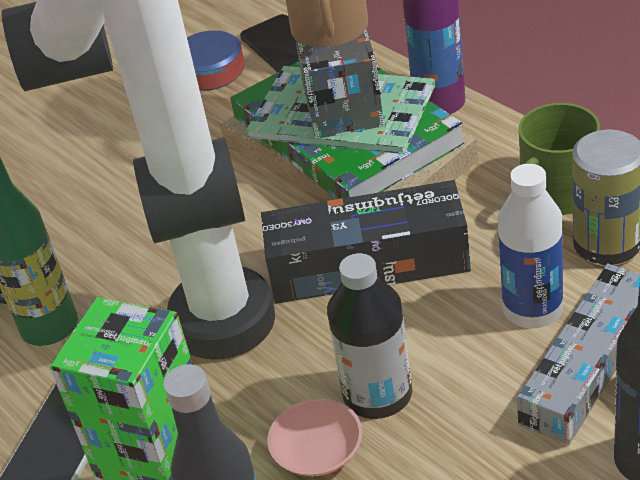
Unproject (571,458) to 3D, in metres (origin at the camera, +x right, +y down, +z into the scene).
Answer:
(0.213, 0.185, 1.103)

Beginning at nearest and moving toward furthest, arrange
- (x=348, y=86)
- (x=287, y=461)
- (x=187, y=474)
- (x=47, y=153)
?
(x=187, y=474) → (x=287, y=461) → (x=348, y=86) → (x=47, y=153)

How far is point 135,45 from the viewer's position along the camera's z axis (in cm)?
100.4

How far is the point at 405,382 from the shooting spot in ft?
3.782

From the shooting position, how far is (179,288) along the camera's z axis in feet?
4.172

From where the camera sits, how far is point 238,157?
1.469m

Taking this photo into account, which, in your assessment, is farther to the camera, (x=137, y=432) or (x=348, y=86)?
(x=348, y=86)

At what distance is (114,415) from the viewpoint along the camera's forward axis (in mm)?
983

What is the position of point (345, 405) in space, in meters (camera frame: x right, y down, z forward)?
(0.023, 0.146, 1.153)

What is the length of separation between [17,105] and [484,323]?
69.2cm

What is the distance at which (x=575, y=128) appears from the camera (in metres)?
1.342

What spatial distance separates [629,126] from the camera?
2420 millimetres

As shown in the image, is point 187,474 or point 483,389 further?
point 483,389

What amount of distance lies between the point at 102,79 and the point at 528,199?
68.7 centimetres

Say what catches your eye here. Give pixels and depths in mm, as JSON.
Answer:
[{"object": "bottle", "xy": [369, 341], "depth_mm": 1096}, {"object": "box", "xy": [341, 87], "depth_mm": 1321}]

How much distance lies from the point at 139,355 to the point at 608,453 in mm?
412

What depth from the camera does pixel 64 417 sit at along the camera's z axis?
47.37 inches

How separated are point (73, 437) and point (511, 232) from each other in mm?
436
